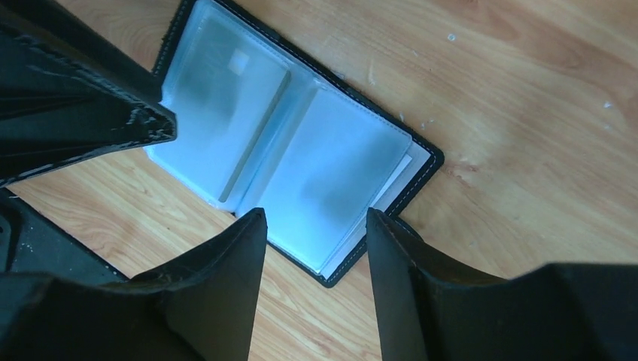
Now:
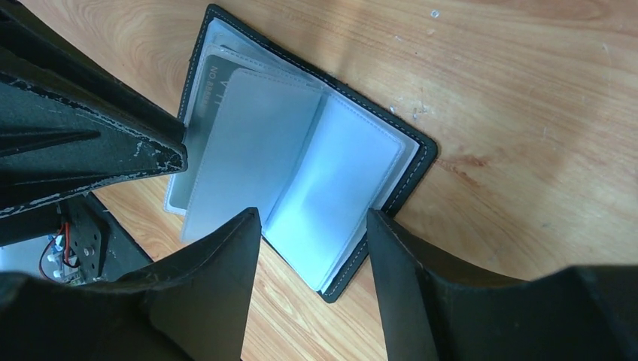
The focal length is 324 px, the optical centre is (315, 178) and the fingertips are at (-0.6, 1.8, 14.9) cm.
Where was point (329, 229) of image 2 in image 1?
[330, 220]
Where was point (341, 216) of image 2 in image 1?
[344, 210]
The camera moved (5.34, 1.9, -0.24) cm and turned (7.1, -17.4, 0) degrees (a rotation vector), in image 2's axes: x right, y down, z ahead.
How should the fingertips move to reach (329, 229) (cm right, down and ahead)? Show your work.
Same point in image 1: (330, 220)
Lens distortion: small
Without the rotation = (330, 220) rotated by (-7.1, 17.4, 0) degrees = (435, 266)
Shift in x = 435 − 329 = 106 px
Pixels from centre = 435 − 315 = 120 px
Depth = (focal length × move right − pixels from centre × move ahead) / shift = (324 × 5.34 − 120 × (-0.24)) / 106 = (1730.16 − (-28.8)) / 106 = 1758.96 / 106 = 16.6 cm
Right of the camera = (x − centre x) × depth / focal length = (329 − 315) × 16.6 / 324 = 0.7 cm
Down from the camera = (y − centre y) × depth / focal length = (229 − 178) × 16.6 / 324 = 2.6 cm
From the fingertips = (right, down, depth) − fingertips = (0.7, 2.6, 16.6) − (-0.6, 1.8, 14.9) = (1.3, 0.8, 1.7) cm
Between the fingers? no
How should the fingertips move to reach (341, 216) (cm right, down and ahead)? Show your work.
Same point in image 1: (344, 210)
Lens distortion: small
Without the rotation = (344, 210) rotated by (-7.1, 17.4, 0) degrees = (451, 256)
Shift in x = 451 − 341 = 110 px
Pixels from centre = 451 − 315 = 136 px
Depth = (focal length × move right − pixels from centre × move ahead) / shift = (324 × 5.34 − 136 × (-0.24)) / 110 = (1730.16 − (-32.64)) / 110 = 1762.8 / 110 = 16.0 cm
Right of the camera = (x − centre x) × depth / focal length = (341 − 315) × 16.0 / 324 = 1.3 cm
Down from the camera = (y − centre y) × depth / focal length = (216 − 178) × 16.0 / 324 = 1.9 cm
From the fingertips = (right, down, depth) − fingertips = (1.3, 1.9, 16.0) − (-0.6, 1.8, 14.9) = (1.9, 0.1, 1.1) cm
Between the fingers? maybe
